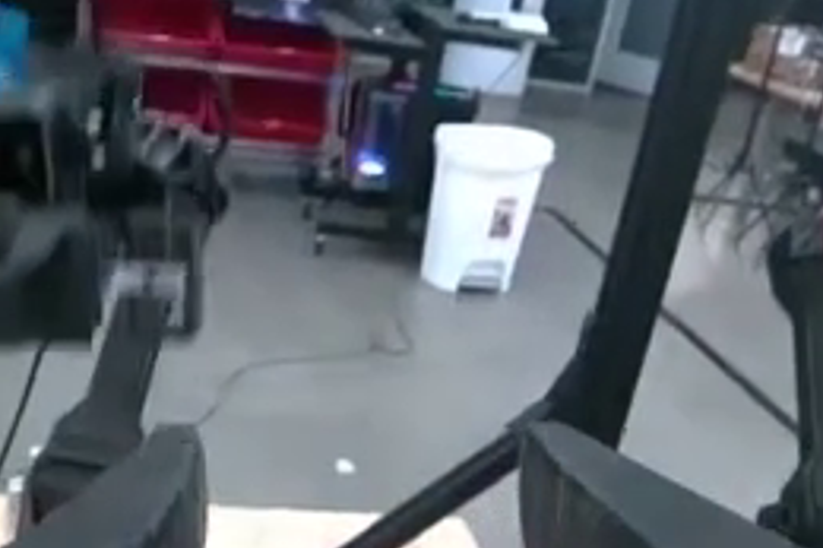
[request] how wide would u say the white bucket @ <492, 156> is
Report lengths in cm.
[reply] around 38.5 centimeters
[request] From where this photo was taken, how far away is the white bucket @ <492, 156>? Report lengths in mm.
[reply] around 3902 millimeters
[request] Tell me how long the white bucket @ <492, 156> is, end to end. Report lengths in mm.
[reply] around 641 millimeters
